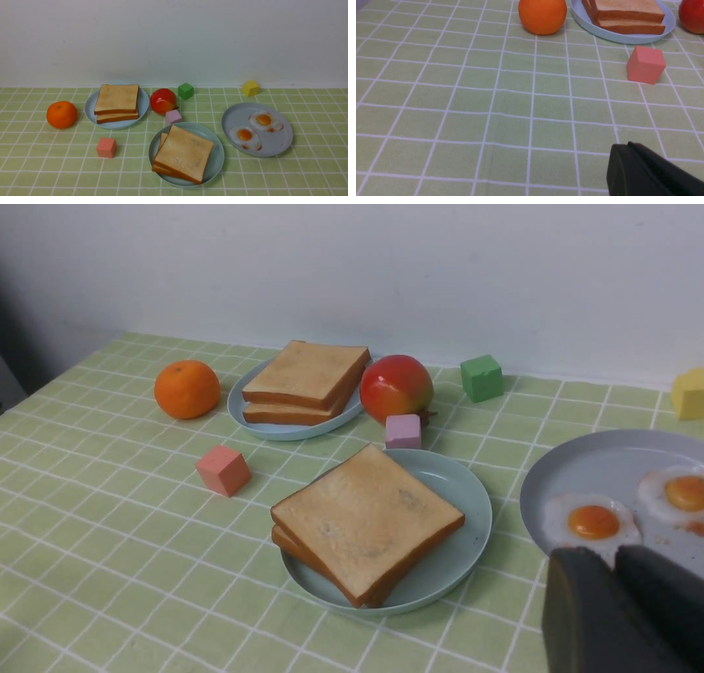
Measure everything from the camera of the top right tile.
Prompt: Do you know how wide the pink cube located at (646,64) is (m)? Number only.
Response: 0.05

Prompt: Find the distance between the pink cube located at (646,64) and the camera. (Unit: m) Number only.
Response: 0.32

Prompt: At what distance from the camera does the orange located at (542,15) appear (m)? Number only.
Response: 0.36

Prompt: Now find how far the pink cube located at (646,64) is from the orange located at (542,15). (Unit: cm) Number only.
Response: 16

